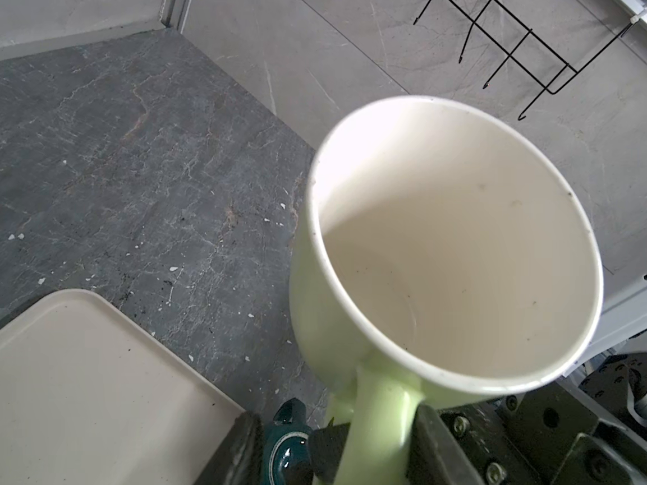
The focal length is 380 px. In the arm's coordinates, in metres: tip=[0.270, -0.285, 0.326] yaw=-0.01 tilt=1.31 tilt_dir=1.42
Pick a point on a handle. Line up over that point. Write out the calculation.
Handle: pixel (372, 457)
Spot straight below the gripper: (333, 435)
Gap right in the picture ≈ -0.001 m
Gap up in the picture ≈ -0.009 m
Picture right, in the arm's axes = (cos(yaw), sin(yaw)) = (cos(-0.01), sin(-0.01)) = (1.000, -0.010)
Picture up, in the arm's axes = (-sin(yaw), cos(yaw)) = (0.010, 1.000)
Move = gap right * picture right + gap up * picture up = -0.001 * (1.000, -0.010) + (-0.009) * (0.010, 1.000) = (-0.001, -0.009) m
Goal = tip + move = (0.270, -0.285) + (-0.001, -0.009) = (0.269, -0.294) m
Distance to move = sqrt((-0.001)^2 + (-0.009)^2) = 0.009 m
Lined up already (within 0.02 m)? 0.009 < 0.02, so yes
